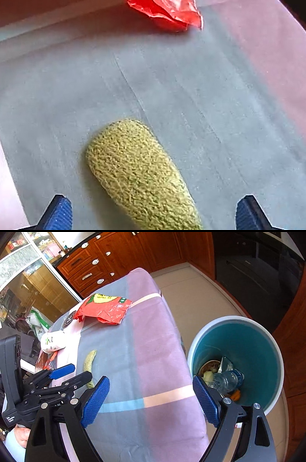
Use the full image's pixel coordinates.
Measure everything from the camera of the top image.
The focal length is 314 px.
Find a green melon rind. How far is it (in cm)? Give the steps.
Position in the image: (147, 197)
Opposite edges: (130, 219), (184, 180)
Apparent span = √((184 - 130)² + (219 - 180)²) = 67 px
True span ≈ 2.8 cm
Distance = focal length × true span / apparent span = 314 × 2.8 / 67 = 13.1 cm
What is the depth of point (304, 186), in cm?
15.7
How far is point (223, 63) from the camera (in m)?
0.187
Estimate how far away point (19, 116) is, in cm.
15.4
